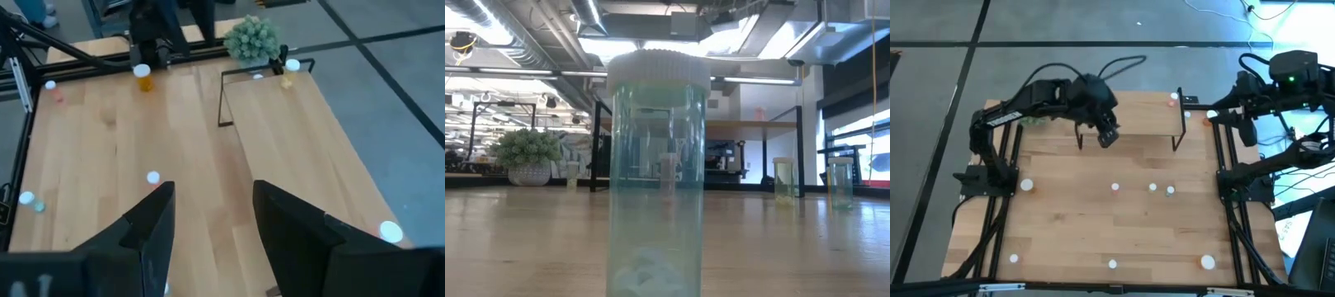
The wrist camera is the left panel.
**Question:** Width across the green spiky plant ball near column 253, row 36, please. (in millimetres) A rough figure will do. Leave out the unit.
**Answer:** 129

**Question:** Let me know the depth of the green spiky plant ball near column 253, row 36. (in millimetres) A rough figure will do. Leave out the unit.
**Answer:** 707

